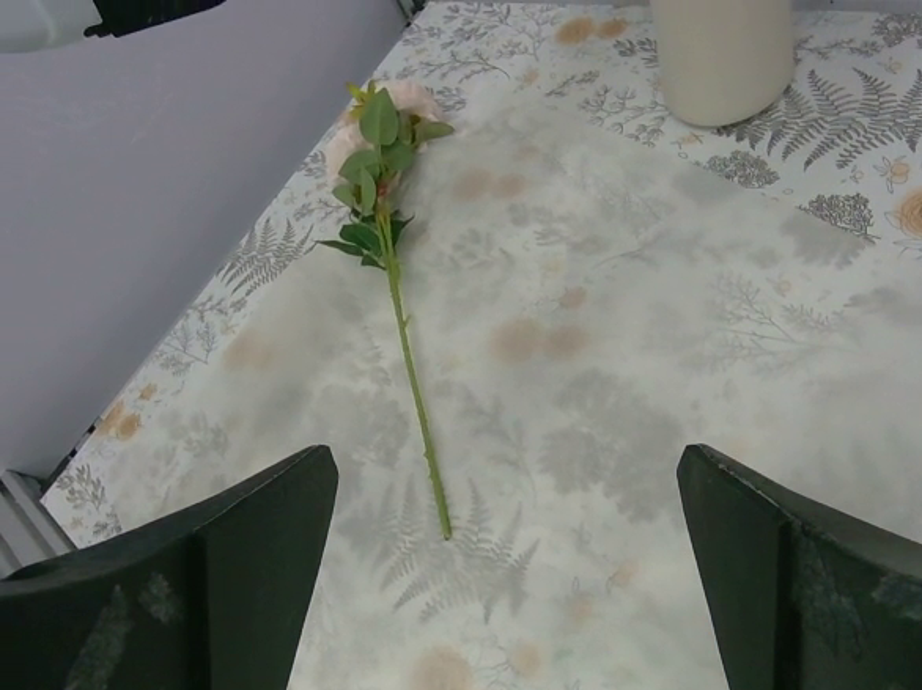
Which side of the image centre is crowded by the vase, right or left? -> Right.
To slide the vase to the nearest side edge of the photo, which way should it move, left or right? -> Right.
